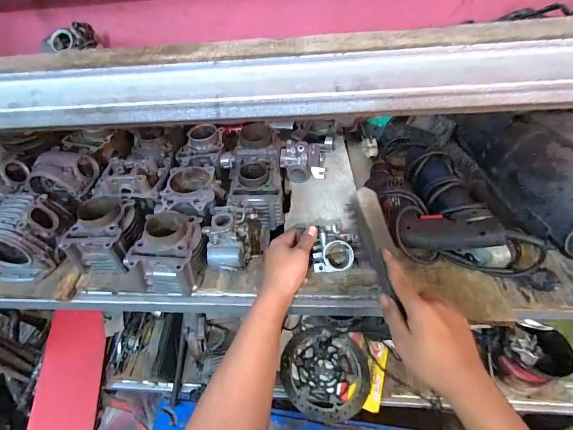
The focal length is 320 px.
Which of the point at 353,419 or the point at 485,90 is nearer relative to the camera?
the point at 485,90

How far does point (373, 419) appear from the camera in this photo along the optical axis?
0.90 metres

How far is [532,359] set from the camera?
860mm

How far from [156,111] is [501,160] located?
1.970 feet

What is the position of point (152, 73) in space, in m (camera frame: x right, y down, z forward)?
(-0.103, -0.108, 0.230)

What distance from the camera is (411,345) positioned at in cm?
39.6

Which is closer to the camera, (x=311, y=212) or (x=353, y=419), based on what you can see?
(x=311, y=212)

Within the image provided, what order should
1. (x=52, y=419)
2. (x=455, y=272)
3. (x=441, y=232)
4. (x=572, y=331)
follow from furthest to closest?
(x=572, y=331) > (x=52, y=419) > (x=455, y=272) > (x=441, y=232)

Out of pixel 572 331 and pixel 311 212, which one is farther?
pixel 572 331

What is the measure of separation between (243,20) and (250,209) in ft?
1.68

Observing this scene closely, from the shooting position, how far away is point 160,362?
93.6cm

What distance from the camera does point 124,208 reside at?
21.79 inches

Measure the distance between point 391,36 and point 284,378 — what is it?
0.95m

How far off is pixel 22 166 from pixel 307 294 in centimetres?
64.3

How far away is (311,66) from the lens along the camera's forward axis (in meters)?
0.23

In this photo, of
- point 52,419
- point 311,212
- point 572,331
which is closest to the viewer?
point 311,212

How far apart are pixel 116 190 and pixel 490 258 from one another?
0.64m

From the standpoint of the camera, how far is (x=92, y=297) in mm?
534

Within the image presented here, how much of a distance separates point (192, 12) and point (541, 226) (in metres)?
0.80

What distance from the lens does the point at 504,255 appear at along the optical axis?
50.6 centimetres

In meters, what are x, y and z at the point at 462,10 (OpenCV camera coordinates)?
(0.399, -0.475, 0.752)

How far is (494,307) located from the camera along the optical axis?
1.670 feet

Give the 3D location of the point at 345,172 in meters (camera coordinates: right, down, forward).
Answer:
(0.123, -0.096, 0.714)
